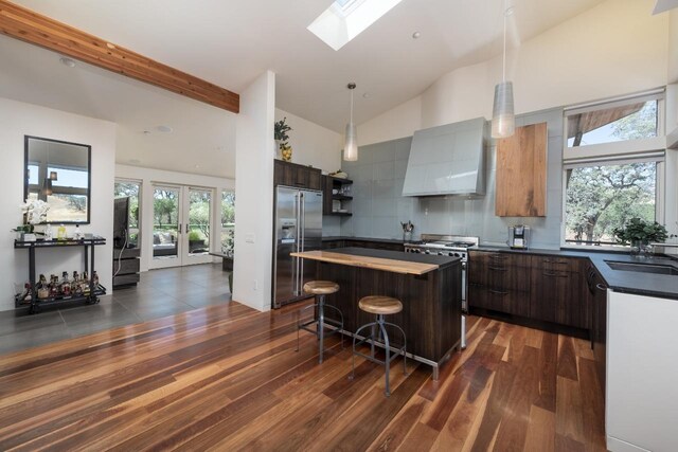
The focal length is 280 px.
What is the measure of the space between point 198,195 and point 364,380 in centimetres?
723

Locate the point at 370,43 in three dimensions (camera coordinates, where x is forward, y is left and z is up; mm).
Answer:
(3486, -393, 2293)

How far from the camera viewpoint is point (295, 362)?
243 centimetres

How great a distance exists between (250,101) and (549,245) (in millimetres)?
4524

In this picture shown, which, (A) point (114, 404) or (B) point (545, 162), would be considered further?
(B) point (545, 162)

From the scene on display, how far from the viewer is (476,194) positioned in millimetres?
3977

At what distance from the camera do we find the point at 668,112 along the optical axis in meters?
3.05

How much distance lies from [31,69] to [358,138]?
469 centimetres

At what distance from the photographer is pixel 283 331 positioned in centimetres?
309

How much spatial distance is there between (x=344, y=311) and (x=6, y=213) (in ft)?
15.1

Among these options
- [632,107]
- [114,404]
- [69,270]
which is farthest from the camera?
[69,270]

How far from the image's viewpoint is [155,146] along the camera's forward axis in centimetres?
557

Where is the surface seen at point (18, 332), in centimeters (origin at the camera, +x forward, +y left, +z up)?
(292, 338, -113)

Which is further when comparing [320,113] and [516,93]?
[320,113]

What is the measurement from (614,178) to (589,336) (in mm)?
1999

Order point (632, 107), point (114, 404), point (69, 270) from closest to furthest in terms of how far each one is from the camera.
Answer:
point (114, 404)
point (632, 107)
point (69, 270)

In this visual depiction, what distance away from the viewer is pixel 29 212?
368cm

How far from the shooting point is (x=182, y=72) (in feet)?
11.3

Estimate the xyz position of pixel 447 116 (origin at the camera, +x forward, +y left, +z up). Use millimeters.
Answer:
(4352, -1705, 1714)

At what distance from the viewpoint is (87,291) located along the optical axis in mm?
3959

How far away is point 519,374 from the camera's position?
90.0 inches

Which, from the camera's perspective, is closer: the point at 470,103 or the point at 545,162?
the point at 545,162

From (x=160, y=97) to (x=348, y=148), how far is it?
9.58 feet
